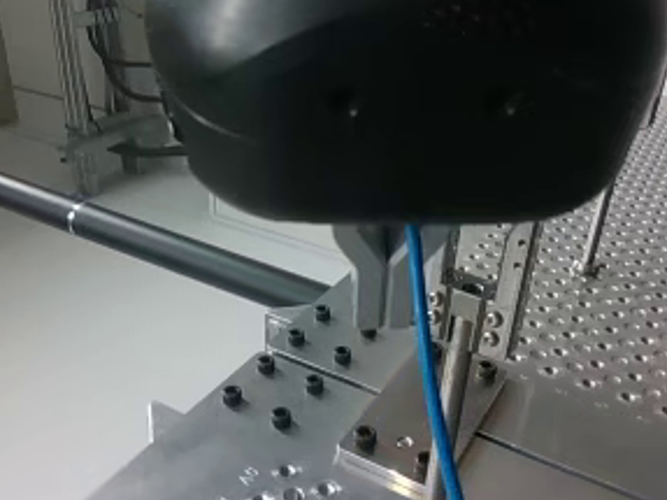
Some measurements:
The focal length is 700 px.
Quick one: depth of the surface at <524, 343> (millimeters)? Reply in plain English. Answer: The surface at <524, 343> sits 409 millimeters from the camera.
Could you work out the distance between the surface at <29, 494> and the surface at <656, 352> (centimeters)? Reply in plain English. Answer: The distance of the surface at <29, 494> from the surface at <656, 352> is about 111.4 centimeters.
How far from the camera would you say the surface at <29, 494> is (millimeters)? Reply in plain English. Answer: From where the picture was taken, the surface at <29, 494> is about 1195 millimeters away.
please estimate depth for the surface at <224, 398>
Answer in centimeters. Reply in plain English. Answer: Seen from the camera, the surface at <224, 398> lies at a depth of 34.6 centimeters.
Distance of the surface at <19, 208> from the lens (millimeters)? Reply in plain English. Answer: Looking through the camera, the surface at <19, 208> is about 623 millimeters away.
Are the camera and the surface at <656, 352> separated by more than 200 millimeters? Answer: yes
